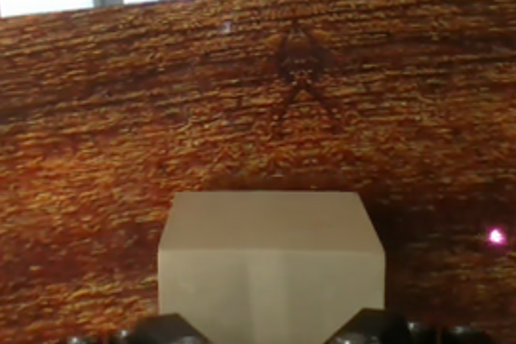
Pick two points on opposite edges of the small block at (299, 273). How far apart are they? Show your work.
Real size: about 5.1 cm
Edges: (158, 273), (385, 273)
Apparent size = 385 - 158 = 227 px
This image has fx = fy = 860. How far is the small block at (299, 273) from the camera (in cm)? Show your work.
Distance = focal length * real size / apparent size = 860 * 5.1 / 227 = 19.3 cm
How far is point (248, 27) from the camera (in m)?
0.283
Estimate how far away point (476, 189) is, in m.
0.290
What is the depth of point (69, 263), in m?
0.287
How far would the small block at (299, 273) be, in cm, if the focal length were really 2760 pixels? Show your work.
Distance = focal length * real size / apparent size = 2760 * 5.1 / 227 = 62.0 cm
